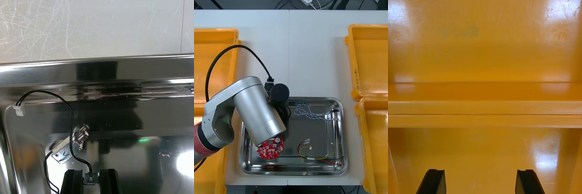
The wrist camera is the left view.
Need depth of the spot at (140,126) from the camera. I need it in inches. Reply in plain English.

Looking through the camera, the spot at (140,126) is about 4.6in away.

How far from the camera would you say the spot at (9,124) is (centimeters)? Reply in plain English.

The range from the camera to the spot at (9,124) is 11.6cm.

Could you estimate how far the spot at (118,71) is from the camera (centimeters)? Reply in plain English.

From the lens, the spot at (118,71) is about 7.8cm away.

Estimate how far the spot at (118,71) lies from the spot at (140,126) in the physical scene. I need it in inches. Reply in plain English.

The Euclidean distance from the spot at (140,126) to the spot at (118,71) measures 2.2in.

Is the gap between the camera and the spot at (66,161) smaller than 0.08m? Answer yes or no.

No.

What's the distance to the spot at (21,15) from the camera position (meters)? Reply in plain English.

From where the picture was taken, the spot at (21,15) is about 0.101m away.

